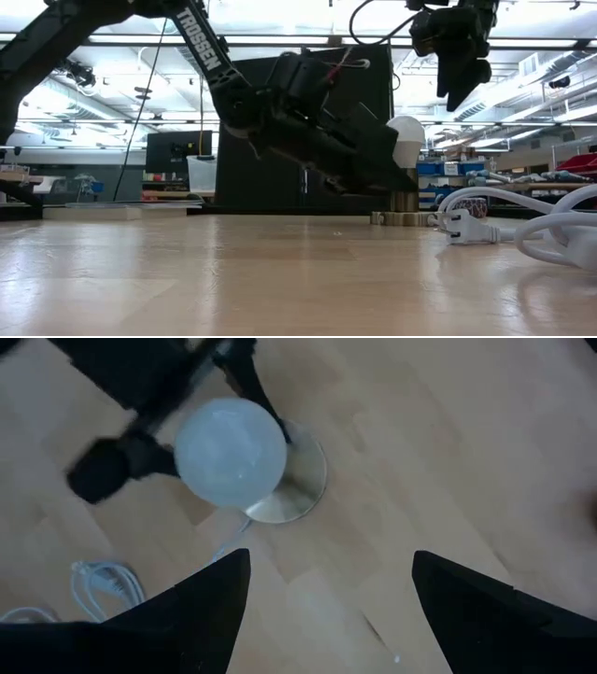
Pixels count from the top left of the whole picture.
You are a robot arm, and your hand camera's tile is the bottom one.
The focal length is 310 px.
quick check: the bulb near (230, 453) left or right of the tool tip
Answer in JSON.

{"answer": "left"}

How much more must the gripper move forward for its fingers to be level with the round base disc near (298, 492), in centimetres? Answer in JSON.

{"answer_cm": 18.4}

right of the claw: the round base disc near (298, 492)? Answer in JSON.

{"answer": false}

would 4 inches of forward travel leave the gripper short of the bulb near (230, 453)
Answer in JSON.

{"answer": false}

